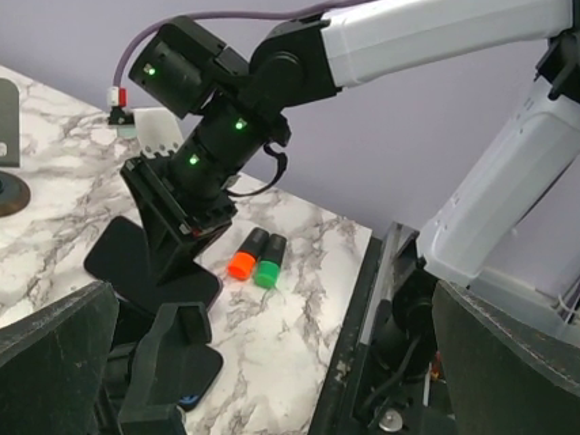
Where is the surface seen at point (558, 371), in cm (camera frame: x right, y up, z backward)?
(4.2, -2.4, -8.2)

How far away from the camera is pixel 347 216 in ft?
2.876

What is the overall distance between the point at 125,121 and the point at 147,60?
103mm

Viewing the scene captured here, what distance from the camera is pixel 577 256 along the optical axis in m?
0.789

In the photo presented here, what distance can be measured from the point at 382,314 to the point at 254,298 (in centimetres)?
15.9

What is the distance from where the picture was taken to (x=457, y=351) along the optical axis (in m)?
0.124

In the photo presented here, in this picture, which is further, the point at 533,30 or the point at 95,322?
the point at 533,30

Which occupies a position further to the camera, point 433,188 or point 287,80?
point 433,188

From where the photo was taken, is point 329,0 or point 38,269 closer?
point 38,269

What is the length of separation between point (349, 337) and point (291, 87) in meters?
0.318

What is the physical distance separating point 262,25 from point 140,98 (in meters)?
0.250

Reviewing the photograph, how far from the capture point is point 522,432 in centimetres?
8.9

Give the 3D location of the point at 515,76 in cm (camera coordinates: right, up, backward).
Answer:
(30.3, 18.9, -71.1)

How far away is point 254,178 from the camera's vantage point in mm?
875

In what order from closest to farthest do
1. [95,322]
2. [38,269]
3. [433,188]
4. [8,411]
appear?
[8,411]
[95,322]
[38,269]
[433,188]

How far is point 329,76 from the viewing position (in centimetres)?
42.2

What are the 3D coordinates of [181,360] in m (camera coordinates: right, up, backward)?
(-0.053, -0.071, -0.262)

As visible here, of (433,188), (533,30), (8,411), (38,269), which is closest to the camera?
(8,411)

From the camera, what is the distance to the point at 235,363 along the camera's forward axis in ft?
1.750

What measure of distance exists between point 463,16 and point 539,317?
54.8 cm

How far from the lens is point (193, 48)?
0.442 metres

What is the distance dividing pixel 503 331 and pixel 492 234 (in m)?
0.394

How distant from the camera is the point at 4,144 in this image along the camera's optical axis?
58.4 cm
